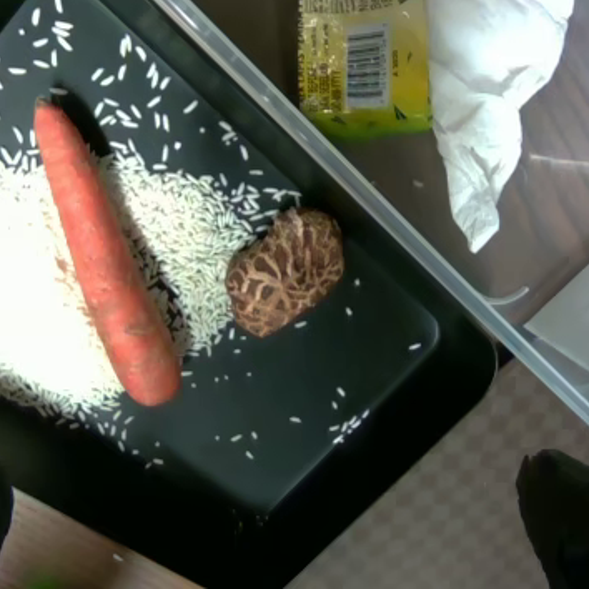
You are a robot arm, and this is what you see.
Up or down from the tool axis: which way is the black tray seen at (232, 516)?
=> down
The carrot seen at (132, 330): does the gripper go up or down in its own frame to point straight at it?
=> down
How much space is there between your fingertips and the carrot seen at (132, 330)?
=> 14.6cm
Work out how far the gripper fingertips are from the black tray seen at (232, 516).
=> 23.5cm
